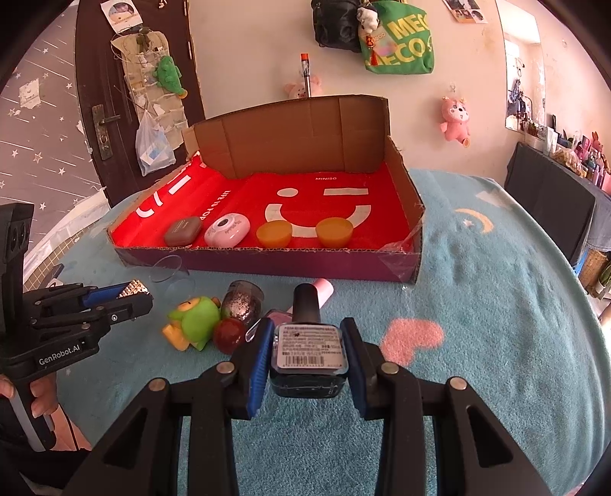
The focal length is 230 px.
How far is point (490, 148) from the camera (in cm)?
84.2
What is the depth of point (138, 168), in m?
0.82
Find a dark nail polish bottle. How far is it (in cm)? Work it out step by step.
Pixel: (308, 352)
Edge pixels: (273, 337), (344, 346)
Span in pixels = √((344 - 273)² + (346 - 337)²) = 72 px
True span ≈ 3.3 cm
Depth = focal length × true span / span in pixels = 230 × 3.3 / 72 = 10.5 cm
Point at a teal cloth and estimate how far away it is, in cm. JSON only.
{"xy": [467, 290], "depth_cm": 17.0}
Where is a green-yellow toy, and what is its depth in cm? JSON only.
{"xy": [194, 319], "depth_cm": 14.7}
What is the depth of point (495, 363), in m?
0.12
